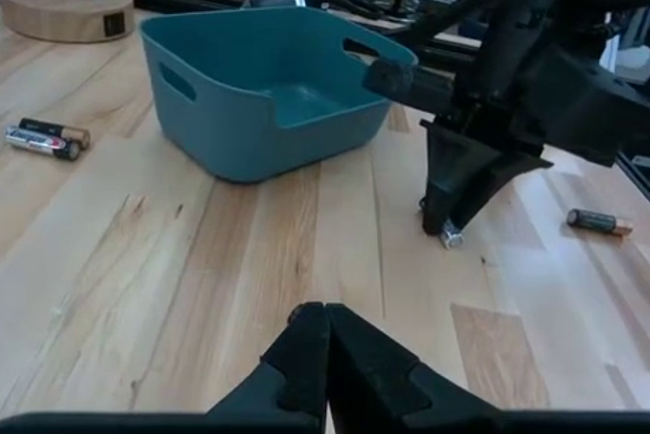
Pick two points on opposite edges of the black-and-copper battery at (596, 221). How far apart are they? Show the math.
Real size ≈ 5.2 cm
Edge pixels: (567, 215), (632, 229)
Size in pixels = sqrt((632 - 567)^2 + (229 - 215)^2) = 66 px
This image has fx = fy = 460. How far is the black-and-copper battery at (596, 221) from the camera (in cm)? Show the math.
Depth = focal length * real size / size in pixels = 460 * 5.2 / 66 = 36.2 cm
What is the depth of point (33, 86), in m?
0.40
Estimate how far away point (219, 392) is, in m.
0.21
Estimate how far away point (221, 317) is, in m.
0.24
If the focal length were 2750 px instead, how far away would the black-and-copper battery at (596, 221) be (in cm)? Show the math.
Depth = focal length * real size / size in pixels = 2750 * 5.2 / 66 = 216.7 cm
